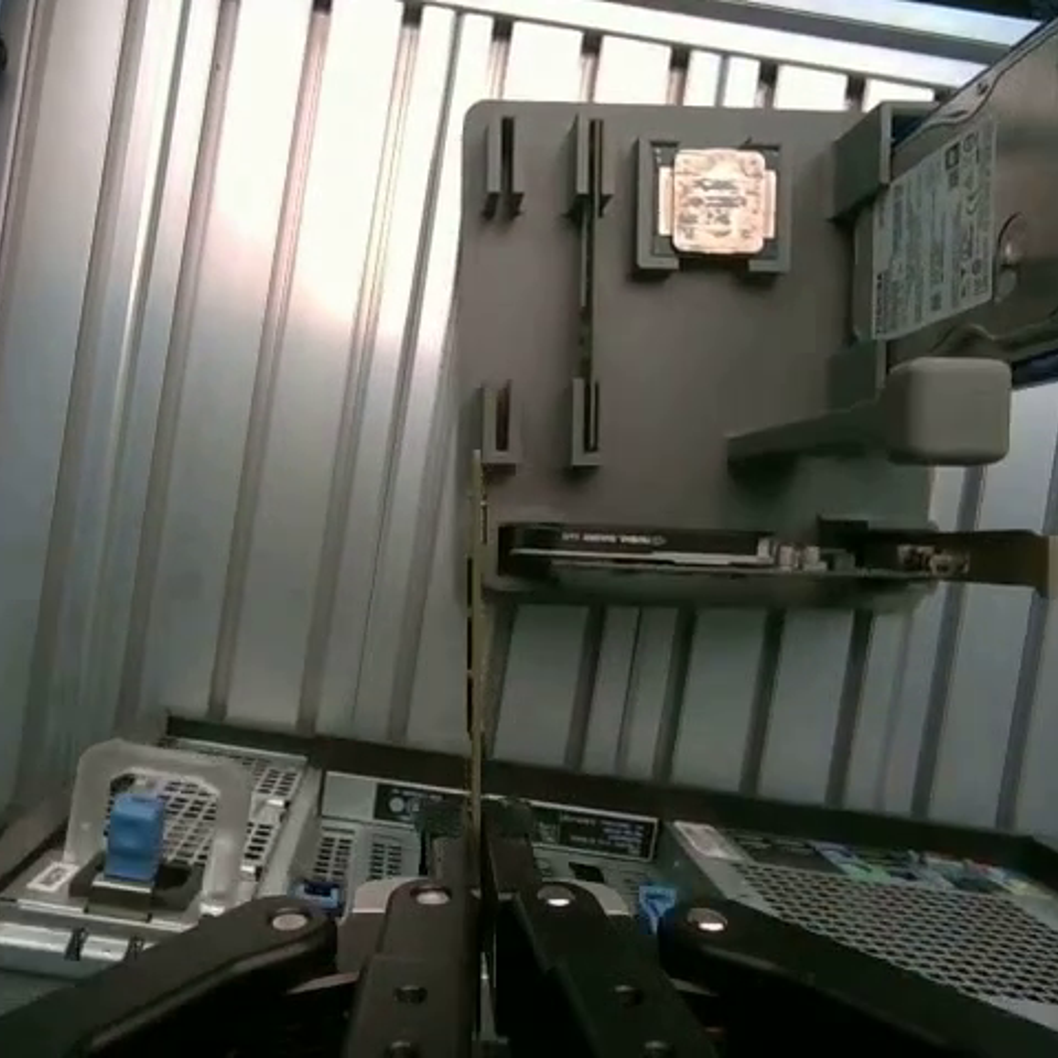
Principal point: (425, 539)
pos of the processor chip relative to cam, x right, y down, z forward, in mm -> 123, -145, 361
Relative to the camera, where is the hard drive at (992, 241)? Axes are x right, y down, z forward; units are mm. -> 185, -97, 280
